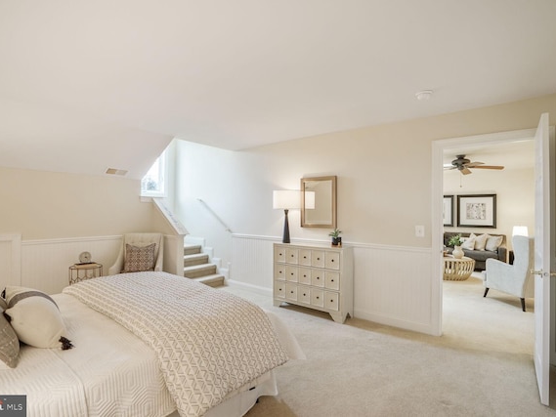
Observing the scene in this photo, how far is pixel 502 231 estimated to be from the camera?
23.3ft

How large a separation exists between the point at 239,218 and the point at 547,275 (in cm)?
388

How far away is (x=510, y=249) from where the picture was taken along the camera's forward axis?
22.9ft

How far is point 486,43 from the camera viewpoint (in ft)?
6.20

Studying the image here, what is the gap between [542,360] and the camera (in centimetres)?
211

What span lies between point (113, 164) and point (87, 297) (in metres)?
2.66

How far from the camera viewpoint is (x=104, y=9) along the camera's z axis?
5.05 feet

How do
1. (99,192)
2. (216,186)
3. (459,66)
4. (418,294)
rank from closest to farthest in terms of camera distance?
(459,66), (418,294), (99,192), (216,186)

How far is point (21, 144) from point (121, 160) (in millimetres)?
1145

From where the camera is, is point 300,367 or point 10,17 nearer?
point 10,17

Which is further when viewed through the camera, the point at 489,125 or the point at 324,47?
the point at 489,125

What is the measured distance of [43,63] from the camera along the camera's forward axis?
212 cm

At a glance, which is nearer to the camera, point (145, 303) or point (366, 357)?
point (145, 303)

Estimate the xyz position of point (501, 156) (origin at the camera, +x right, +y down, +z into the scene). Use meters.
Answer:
(4.11, -0.95, 5.65)

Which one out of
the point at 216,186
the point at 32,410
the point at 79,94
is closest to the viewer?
the point at 32,410

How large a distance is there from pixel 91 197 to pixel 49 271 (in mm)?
1123

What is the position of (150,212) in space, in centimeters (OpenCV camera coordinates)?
(-214, 7, 504)

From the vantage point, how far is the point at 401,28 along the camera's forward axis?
5.67ft

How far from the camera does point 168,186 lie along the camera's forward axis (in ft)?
20.6

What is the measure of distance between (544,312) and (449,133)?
6.16 ft

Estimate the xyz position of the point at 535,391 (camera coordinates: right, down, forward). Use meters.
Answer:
(1.90, 1.35, 2.28)

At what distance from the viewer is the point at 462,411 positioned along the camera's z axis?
2.04m

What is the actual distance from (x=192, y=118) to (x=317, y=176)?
5.91 ft
